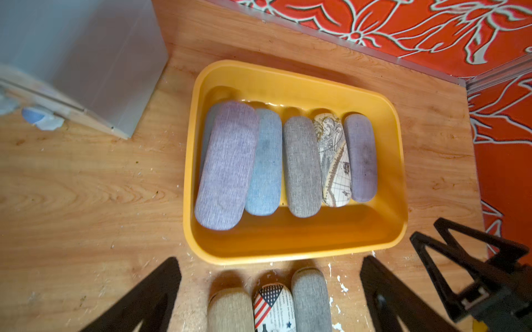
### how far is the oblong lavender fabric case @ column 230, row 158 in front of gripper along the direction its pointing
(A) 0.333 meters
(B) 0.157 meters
(B) 0.157 meters

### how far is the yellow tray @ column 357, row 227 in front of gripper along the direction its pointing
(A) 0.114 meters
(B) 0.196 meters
(B) 0.196 meters

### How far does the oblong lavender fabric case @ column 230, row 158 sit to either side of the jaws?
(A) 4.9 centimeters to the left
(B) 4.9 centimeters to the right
(A) 4.9 centimeters to the left

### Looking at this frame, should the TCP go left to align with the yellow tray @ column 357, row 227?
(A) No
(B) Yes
(A) No

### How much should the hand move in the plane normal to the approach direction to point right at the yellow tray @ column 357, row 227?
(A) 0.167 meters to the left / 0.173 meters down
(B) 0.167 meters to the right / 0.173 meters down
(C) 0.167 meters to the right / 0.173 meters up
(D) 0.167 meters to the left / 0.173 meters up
(B) 0.167 meters to the right / 0.173 meters down

